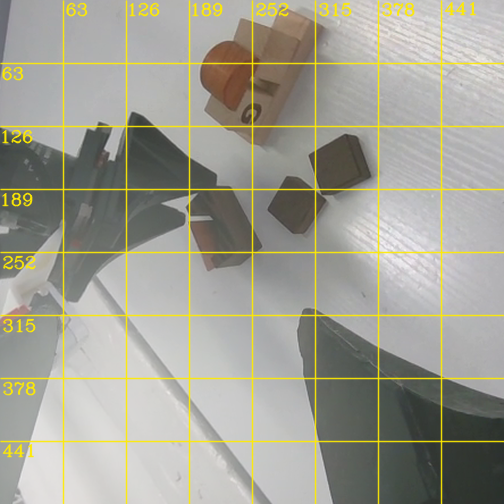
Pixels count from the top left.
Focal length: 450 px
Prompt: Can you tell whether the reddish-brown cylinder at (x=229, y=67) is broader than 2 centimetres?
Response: Yes.

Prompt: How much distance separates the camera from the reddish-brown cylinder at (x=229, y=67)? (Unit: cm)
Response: 28.1 centimetres.

